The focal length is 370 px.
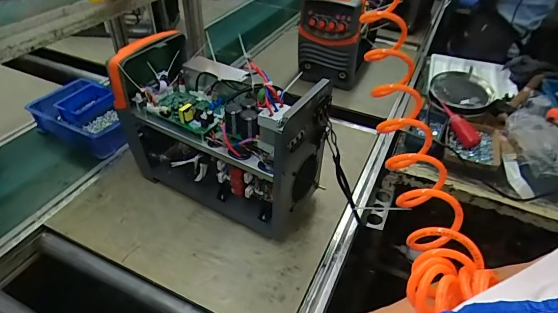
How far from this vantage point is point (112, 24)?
1.285 meters

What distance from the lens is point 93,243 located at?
2.618 ft

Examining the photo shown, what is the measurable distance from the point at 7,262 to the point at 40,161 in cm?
32.7

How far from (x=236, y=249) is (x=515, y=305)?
2.089ft

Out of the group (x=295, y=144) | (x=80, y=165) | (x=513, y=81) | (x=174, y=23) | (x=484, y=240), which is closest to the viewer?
(x=295, y=144)

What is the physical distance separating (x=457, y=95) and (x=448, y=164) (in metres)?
0.342

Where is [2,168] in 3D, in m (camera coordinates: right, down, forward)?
(-0.752, 0.032, 0.999)

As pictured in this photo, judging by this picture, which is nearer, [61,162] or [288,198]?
[288,198]

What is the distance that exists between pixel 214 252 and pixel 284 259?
0.152m

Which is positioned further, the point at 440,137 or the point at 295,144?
the point at 440,137

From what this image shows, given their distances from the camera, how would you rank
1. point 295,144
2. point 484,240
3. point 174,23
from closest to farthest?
1. point 295,144
2. point 484,240
3. point 174,23

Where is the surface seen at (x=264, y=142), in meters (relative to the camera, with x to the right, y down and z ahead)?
(-0.027, -0.026, 0.681)

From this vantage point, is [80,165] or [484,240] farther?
[484,240]

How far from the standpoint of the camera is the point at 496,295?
26.8 centimetres

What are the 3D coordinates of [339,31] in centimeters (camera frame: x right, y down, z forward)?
(19.9, -41.0, 121.0)

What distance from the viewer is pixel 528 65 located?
1.449 m

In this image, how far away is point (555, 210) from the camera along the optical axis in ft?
3.016

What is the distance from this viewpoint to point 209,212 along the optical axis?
0.868m

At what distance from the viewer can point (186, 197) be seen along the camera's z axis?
89.3cm

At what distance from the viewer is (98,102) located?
115.0 cm

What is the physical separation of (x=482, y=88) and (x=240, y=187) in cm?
96.4

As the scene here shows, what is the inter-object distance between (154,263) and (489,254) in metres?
1.108

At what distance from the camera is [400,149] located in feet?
3.588
